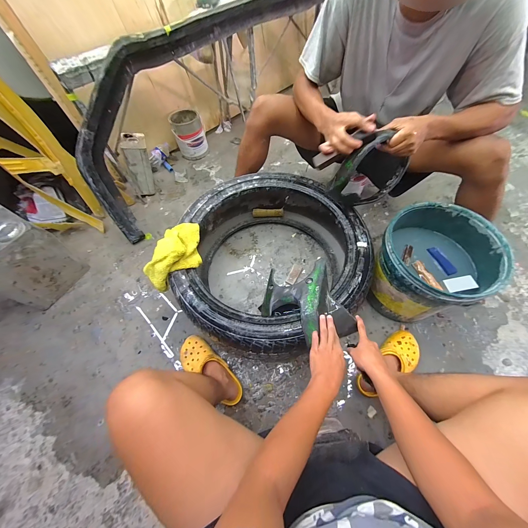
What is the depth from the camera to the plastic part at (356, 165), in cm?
69.5
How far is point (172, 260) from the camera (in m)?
0.670
